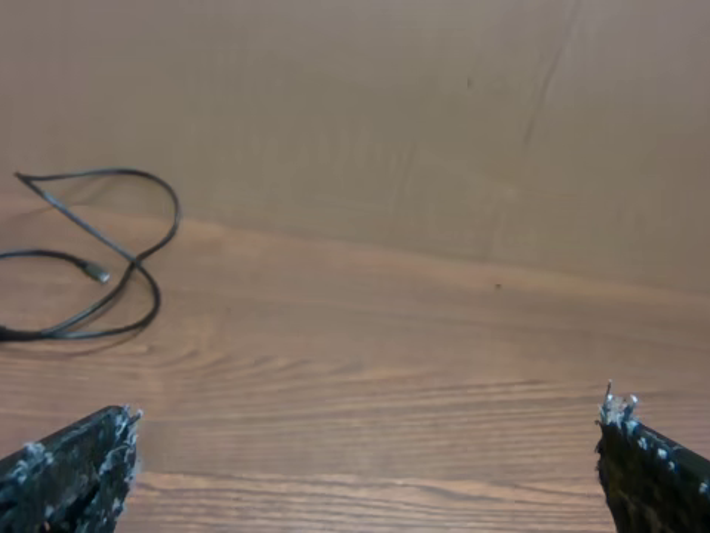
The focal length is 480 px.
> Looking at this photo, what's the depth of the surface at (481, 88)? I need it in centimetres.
~58.0 centimetres
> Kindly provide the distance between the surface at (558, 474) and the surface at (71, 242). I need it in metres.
~0.522 metres
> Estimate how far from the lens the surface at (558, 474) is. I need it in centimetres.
~36.4 centimetres
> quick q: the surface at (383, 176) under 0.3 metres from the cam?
no
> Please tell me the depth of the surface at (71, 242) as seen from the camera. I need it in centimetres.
~52.3 centimetres
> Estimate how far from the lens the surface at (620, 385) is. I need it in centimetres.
~47.6 centimetres
